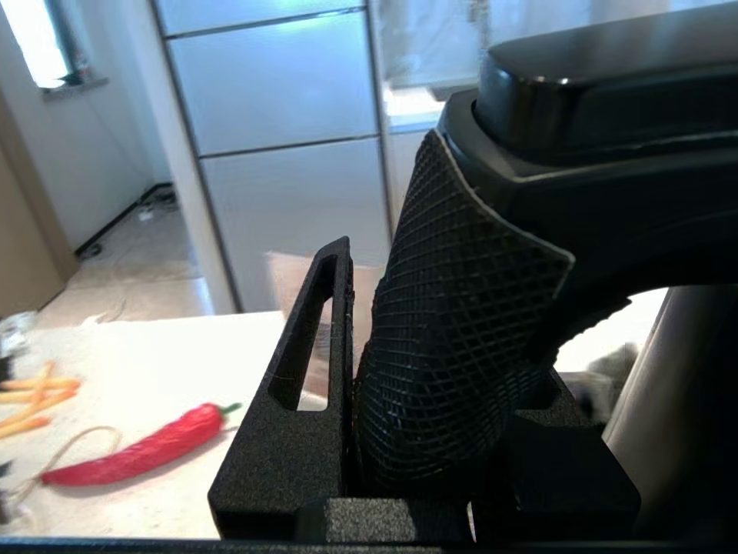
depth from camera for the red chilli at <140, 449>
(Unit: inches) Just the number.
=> 16.7
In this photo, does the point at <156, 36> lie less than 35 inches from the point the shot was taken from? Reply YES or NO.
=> NO
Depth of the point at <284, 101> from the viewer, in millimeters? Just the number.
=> 1655
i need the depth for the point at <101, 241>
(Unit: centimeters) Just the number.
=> 321.3
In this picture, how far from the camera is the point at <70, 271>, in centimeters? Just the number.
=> 279.8
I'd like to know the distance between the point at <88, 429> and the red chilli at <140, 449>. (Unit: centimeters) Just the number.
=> 9.9
